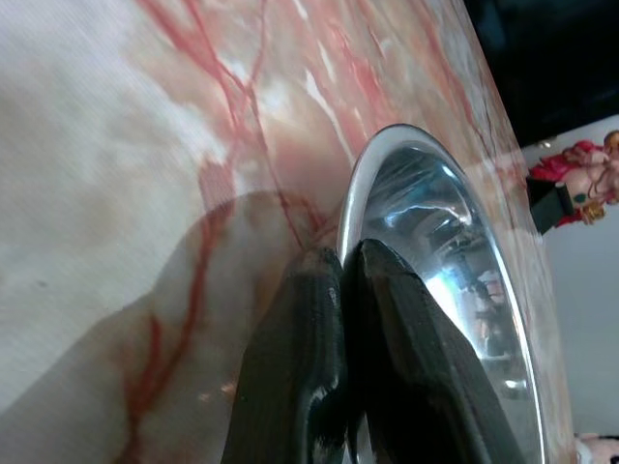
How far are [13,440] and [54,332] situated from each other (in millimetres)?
19

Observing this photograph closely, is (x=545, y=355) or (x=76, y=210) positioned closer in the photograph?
(x=76, y=210)

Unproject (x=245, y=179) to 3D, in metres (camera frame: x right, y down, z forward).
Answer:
(-0.023, -0.018, 0.131)

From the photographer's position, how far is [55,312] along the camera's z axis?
0.078 metres

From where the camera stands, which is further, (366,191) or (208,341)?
(366,191)

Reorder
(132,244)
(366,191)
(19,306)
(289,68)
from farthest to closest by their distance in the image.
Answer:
(289,68)
(366,191)
(132,244)
(19,306)

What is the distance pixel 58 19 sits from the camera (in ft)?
0.309

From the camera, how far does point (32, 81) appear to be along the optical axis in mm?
86

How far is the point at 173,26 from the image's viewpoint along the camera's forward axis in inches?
4.97

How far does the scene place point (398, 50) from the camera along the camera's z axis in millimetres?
317

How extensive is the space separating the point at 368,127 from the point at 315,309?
166 millimetres

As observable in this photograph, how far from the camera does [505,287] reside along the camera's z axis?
0.689ft

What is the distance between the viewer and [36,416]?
0.072 m

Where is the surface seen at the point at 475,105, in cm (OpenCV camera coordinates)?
(21.8, -17.1, 52.3)

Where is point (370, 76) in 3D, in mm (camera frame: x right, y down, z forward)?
(36, -99, 247)

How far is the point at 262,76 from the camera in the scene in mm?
156

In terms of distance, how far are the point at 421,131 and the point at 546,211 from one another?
0.657 meters

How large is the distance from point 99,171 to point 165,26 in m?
0.059

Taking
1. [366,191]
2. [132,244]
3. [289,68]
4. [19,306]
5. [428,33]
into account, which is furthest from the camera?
[428,33]

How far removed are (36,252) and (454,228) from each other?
0.179 m

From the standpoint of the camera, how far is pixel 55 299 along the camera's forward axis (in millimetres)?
79

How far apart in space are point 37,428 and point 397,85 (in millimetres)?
285

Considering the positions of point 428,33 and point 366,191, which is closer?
point 366,191
